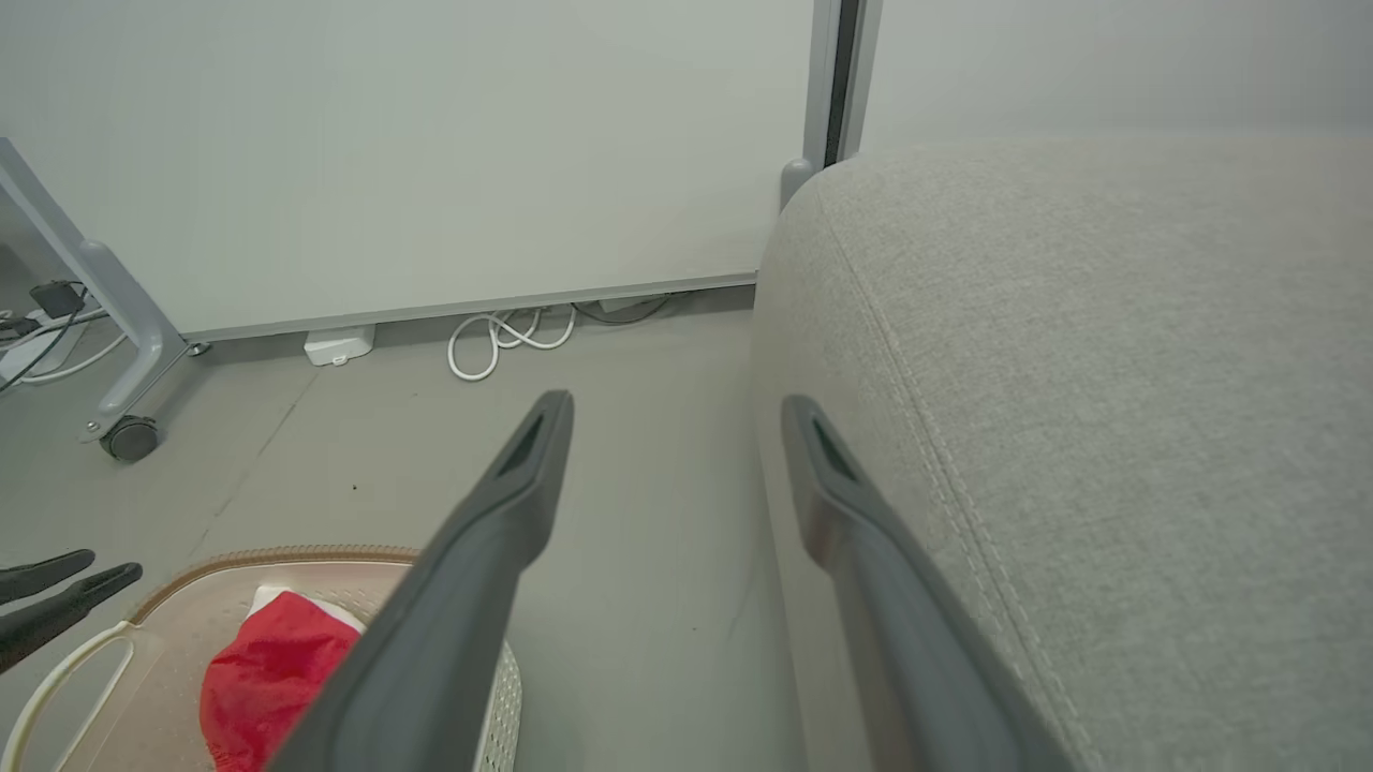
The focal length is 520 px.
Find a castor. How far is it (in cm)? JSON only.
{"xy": [128, 439], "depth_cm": 68.1}
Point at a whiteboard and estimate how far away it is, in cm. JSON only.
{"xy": [429, 160], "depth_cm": 63.5}
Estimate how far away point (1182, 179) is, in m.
0.282
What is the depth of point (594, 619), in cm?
49.9
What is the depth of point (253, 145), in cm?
60.4
